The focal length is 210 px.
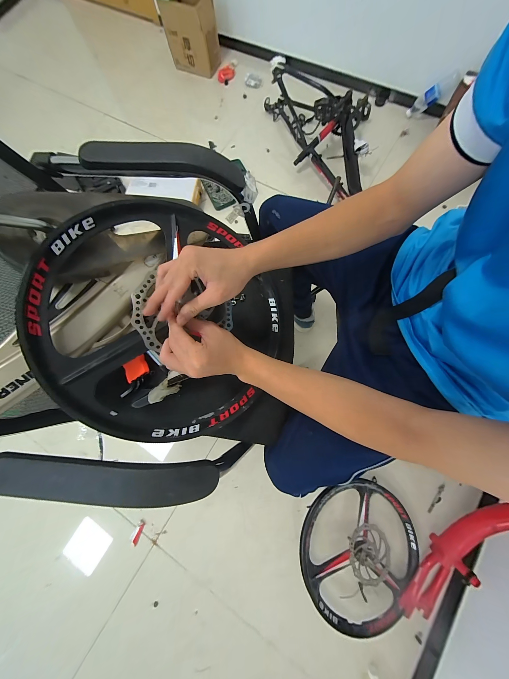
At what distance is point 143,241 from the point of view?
15.76 inches

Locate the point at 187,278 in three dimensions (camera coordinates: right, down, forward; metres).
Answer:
(-0.079, -0.072, 0.253)

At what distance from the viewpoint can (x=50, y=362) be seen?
297 mm

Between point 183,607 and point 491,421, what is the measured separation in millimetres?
1151

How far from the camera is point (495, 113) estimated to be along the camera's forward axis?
177mm

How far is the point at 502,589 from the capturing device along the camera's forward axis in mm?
586

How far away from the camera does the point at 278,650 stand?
2.540 ft

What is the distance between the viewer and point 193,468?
0.909ft

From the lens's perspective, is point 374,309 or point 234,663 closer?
point 374,309

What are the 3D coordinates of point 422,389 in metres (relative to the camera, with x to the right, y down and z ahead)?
(0.277, 0.083, 0.354)

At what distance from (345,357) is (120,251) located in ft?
1.522

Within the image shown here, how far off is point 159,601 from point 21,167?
4.270 ft

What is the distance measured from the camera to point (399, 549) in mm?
751

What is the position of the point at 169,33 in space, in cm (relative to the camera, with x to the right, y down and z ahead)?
(-45.7, -165.3, 115.5)

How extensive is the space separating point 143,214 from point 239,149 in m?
1.176

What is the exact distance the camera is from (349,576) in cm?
76.5

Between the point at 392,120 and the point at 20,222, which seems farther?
the point at 392,120

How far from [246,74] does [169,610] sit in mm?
2604

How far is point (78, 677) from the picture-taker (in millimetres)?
783

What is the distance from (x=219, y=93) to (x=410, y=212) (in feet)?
5.549

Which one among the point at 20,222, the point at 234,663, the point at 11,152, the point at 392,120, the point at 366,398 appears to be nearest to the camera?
the point at 366,398

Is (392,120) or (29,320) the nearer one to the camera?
(29,320)

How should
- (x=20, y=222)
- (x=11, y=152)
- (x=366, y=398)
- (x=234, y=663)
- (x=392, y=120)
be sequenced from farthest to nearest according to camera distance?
(x=392, y=120), (x=234, y=663), (x=11, y=152), (x=20, y=222), (x=366, y=398)
